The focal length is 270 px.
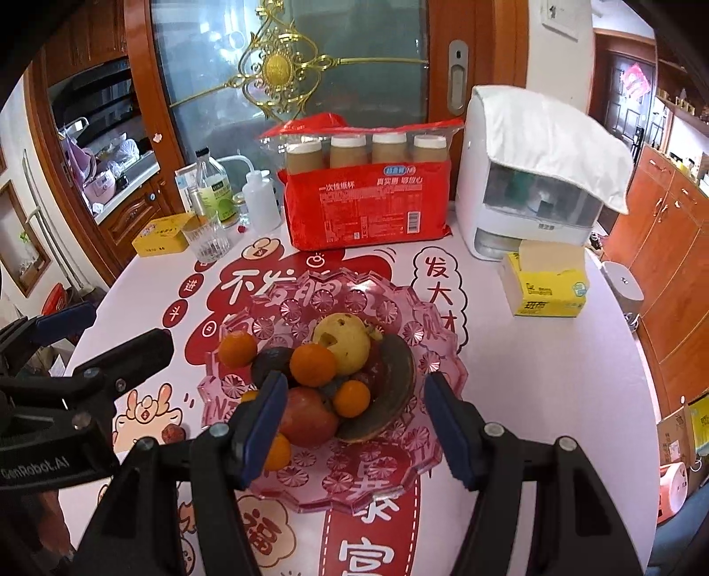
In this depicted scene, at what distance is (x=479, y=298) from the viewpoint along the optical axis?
392 mm

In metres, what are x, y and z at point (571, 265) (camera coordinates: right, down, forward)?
(0.340, -0.063, 0.322)

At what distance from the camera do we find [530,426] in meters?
0.26

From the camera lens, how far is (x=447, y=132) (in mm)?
360

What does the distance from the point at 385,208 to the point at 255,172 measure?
10.55 inches

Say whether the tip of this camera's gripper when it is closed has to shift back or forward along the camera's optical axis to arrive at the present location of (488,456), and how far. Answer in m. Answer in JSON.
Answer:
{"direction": "back", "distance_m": 0.060}

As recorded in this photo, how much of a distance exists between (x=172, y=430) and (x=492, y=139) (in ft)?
1.77

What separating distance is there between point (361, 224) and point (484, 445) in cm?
40.9

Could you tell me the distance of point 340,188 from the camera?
0.39m

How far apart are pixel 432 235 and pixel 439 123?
205 mm

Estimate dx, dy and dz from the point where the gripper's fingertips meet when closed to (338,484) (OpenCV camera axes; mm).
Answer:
(-16, 124, 75)

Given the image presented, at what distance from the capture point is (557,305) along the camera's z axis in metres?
0.33

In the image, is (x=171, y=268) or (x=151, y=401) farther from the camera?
(x=171, y=268)

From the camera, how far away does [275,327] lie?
0.33 meters

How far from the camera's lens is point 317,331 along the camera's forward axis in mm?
309

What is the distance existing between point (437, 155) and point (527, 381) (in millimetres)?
361

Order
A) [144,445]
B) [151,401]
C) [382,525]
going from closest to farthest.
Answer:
[144,445] < [382,525] < [151,401]

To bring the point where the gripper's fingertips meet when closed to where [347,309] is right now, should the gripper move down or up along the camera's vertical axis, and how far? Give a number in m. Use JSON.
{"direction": "up", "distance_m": 0.031}

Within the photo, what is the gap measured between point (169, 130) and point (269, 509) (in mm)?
792

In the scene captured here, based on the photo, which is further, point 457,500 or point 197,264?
point 197,264

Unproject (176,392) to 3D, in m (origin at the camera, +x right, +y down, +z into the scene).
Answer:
(-0.257, 0.125, 0.313)

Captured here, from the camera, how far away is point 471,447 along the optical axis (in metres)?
0.07

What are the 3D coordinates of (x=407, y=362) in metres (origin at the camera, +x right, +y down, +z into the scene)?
(0.055, 0.060, 0.278)

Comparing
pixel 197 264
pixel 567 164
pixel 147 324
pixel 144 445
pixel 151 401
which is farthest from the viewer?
pixel 197 264

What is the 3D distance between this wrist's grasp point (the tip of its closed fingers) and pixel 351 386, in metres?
0.14

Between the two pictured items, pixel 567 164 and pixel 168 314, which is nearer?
pixel 567 164

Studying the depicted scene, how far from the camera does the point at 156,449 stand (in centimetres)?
6.2
